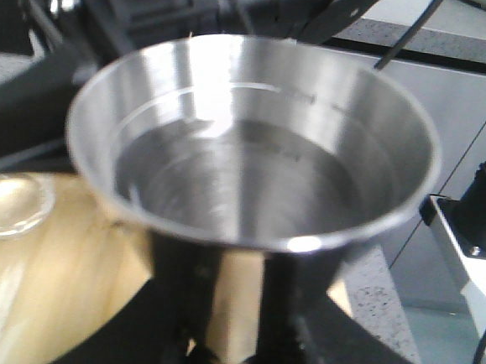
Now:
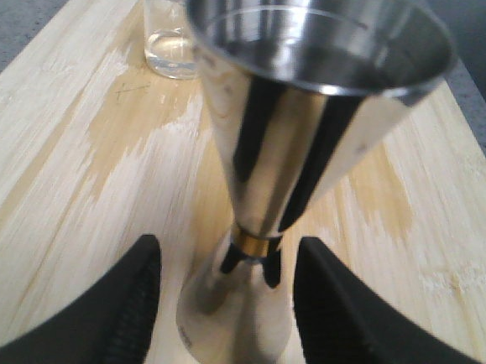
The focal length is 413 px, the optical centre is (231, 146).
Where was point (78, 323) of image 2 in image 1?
on the gripper
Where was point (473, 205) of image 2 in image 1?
out of view
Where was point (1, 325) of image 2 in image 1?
out of view
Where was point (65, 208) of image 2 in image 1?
out of view
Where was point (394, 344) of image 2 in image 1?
on the gripper
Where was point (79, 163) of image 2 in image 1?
out of view
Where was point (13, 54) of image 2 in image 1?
out of view
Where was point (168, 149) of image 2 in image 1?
out of view
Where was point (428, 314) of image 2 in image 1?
out of view
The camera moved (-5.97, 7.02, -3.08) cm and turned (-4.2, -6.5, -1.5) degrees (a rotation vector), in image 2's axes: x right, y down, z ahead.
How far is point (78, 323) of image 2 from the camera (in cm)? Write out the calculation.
Match in image 1: it moves with the camera, so can't triangulate
Depth ~ 7.1 cm
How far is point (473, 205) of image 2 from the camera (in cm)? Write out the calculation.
Match in image 1: out of view, so can't triangulate
Depth ~ 20.7 cm
